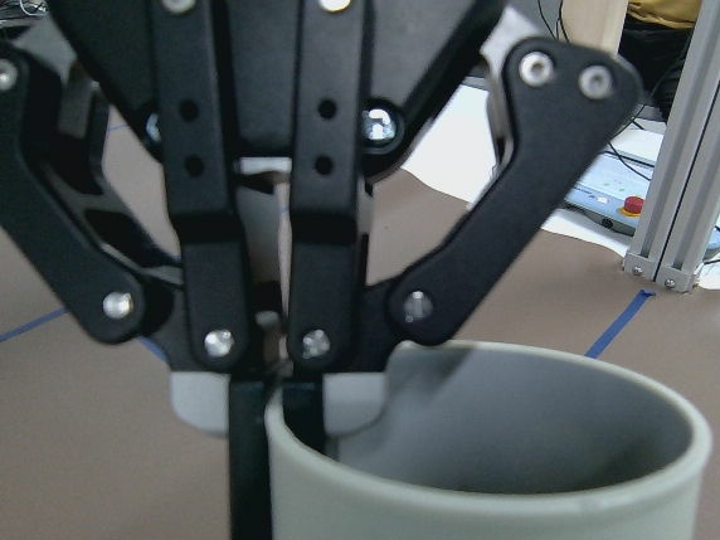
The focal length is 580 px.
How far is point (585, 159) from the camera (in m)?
0.102
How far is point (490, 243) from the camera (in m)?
0.105
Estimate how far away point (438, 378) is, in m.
0.157
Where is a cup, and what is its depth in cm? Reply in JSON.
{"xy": [512, 475], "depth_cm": 15.8}
